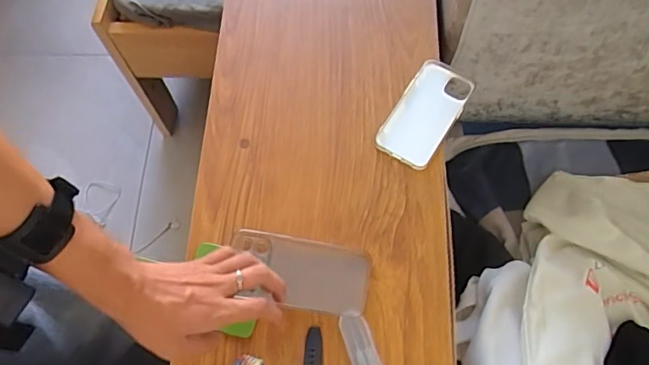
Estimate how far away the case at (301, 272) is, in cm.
56.1
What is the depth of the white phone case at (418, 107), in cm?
64.2
